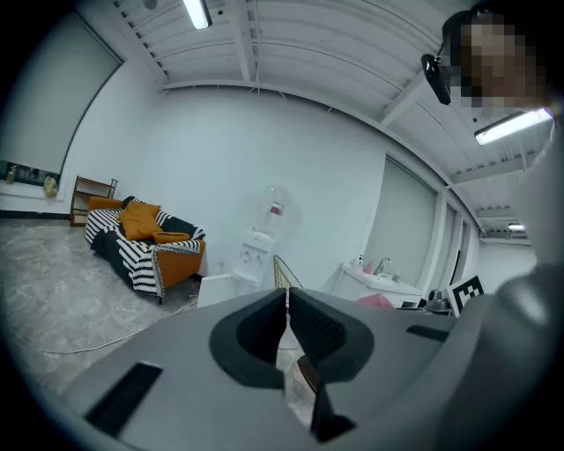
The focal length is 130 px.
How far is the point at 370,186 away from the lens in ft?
4.843

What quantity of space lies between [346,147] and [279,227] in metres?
1.340

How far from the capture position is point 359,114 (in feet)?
4.421

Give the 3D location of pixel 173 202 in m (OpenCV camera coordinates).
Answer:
(-1.462, -0.294, 1.453)

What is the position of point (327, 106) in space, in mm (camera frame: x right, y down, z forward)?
(636, -1725, 1505)

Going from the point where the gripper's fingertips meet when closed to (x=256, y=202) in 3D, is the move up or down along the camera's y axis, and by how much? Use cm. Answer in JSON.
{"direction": "up", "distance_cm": 30.2}

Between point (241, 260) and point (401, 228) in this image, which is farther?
point (401, 228)

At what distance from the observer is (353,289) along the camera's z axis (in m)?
1.140

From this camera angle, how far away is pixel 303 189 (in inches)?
57.37

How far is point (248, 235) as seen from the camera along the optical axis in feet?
3.838

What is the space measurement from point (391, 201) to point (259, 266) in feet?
6.294

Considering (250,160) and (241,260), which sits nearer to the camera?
(241,260)

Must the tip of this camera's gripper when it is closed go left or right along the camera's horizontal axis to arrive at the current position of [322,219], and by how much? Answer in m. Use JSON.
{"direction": "right", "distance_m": 0.432}

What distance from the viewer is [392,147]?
4.943 feet

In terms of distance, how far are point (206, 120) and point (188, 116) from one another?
43.1 cm

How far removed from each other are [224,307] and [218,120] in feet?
7.482

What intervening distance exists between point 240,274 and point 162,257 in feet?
2.208

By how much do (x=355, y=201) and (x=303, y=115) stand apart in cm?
133.8

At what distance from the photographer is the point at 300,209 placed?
1.450m

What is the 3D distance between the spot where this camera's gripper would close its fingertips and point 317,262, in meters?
1.432

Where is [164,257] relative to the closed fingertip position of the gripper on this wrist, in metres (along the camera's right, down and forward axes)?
(-0.951, 0.211, 0.717)

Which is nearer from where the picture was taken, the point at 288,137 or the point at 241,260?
the point at 241,260

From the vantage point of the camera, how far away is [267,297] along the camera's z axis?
9.1 centimetres

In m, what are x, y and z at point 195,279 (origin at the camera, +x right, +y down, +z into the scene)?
(-1.128, 0.709, 1.443)

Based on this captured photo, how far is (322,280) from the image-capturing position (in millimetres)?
1440
